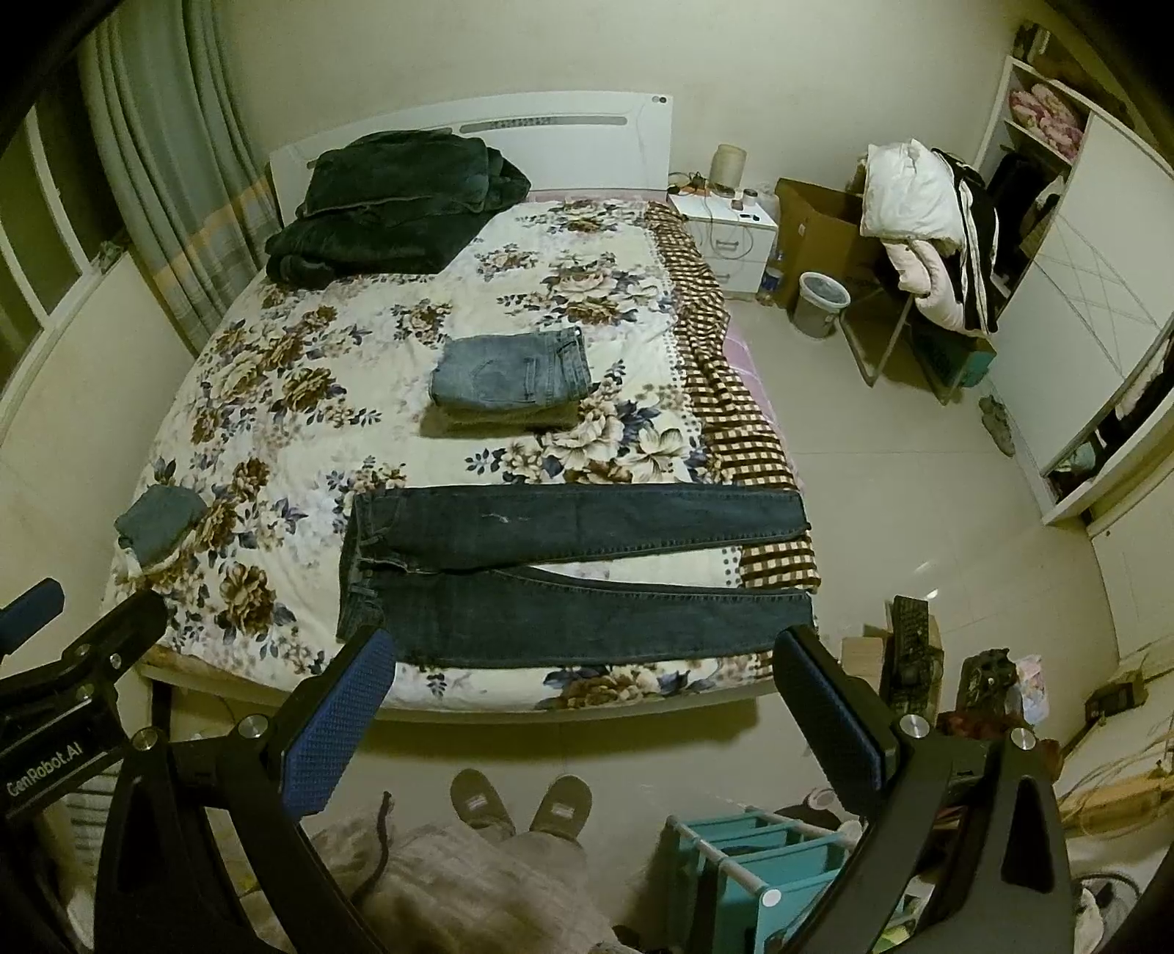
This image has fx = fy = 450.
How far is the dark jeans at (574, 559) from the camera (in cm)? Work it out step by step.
Physical size ≈ 39.3 cm
Opposite edges: (573, 484), (576, 664)
Size in pixels = √((576 - 573)² + (664 - 484)²) = 180 px
Depth = focal length × physical size / size in pixels = 450 × 39.3 / 180 = 98.2 cm
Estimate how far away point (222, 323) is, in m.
1.36
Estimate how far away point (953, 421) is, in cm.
199.5
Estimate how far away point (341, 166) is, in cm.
135.5
